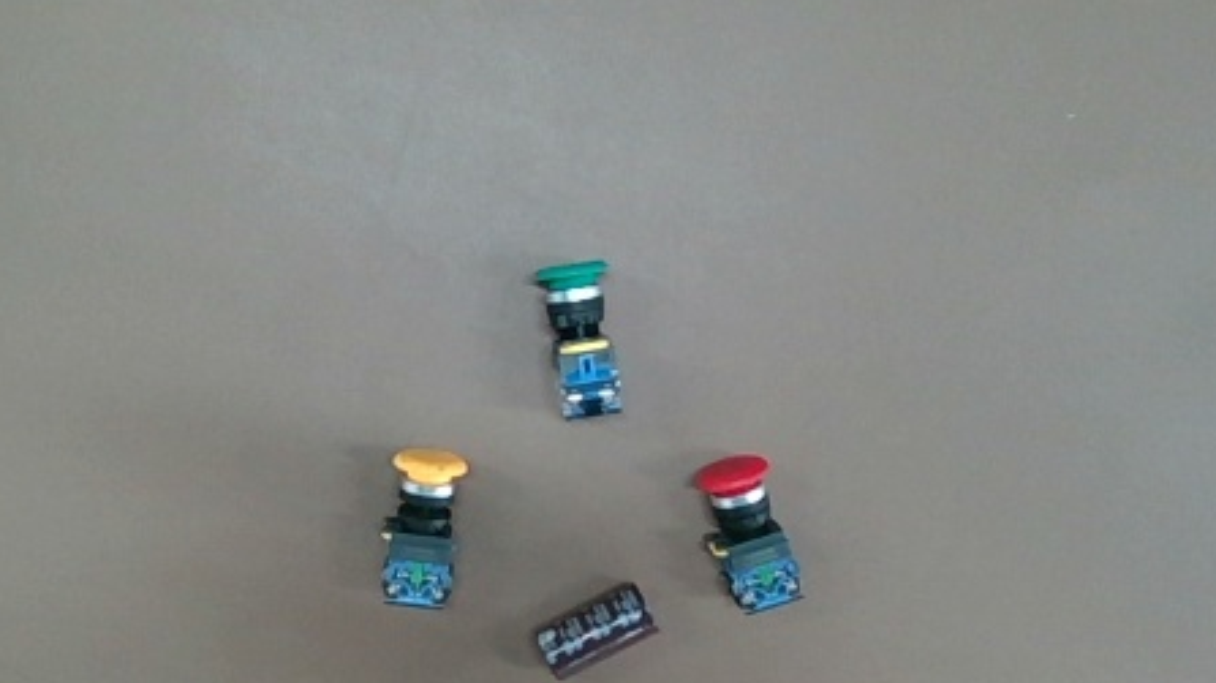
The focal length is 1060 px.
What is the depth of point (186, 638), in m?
0.588
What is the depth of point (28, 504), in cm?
57.7
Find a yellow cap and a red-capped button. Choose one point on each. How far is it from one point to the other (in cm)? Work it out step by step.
Yellow cap: pixel (431, 469), depth ≈ 54.2 cm
Red-capped button: pixel (733, 477), depth ≈ 54.9 cm
Offset across the image ≈ 15.7 cm
Depth offset = 54.9 − 54.2 = 0.7 cm
Total distance = √(offset across the image² + depth offset²) = √(15.7² + 0.7²) = 15.7 cm
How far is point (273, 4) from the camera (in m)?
0.538
